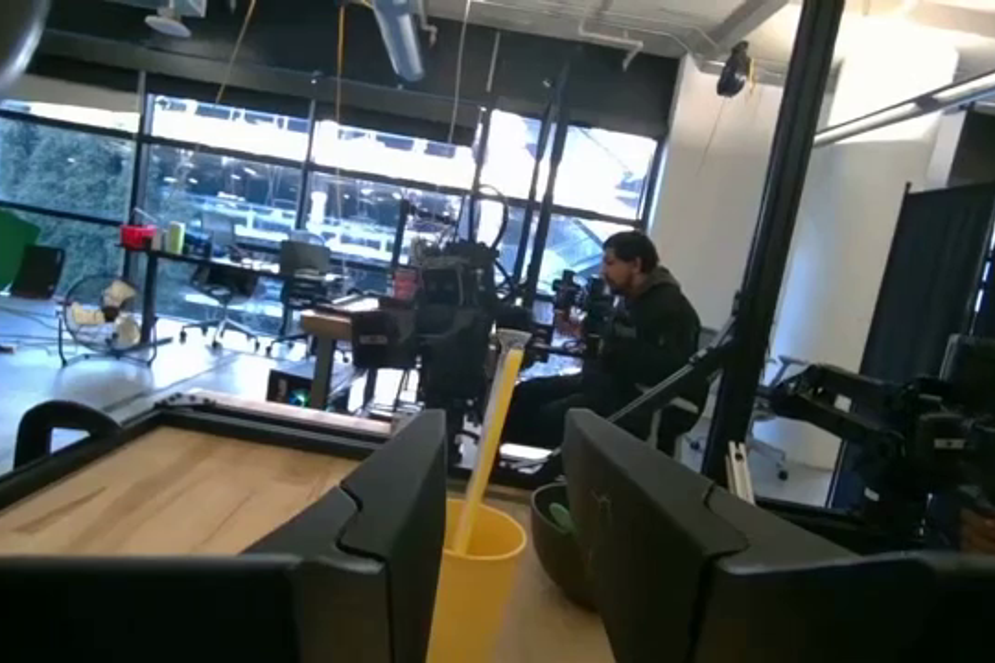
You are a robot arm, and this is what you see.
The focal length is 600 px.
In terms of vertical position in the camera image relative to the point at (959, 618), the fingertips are further up.
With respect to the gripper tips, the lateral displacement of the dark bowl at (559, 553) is 2.9 inches to the right.
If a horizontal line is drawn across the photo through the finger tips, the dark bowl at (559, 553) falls below it.
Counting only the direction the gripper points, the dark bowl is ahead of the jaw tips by 12.1 inches.
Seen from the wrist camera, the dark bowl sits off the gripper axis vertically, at 11.1 inches down.
